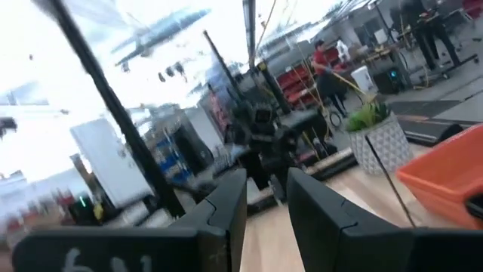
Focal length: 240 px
Input: Is the gripper going to be short of the orange basket at (441, 176) even after moving 51 centimetres in the direction it points? (yes/no)
Output: no
Input: Left or right: which way must the jaws travel to line up with the orange basket at (441, 176)?
Output: right
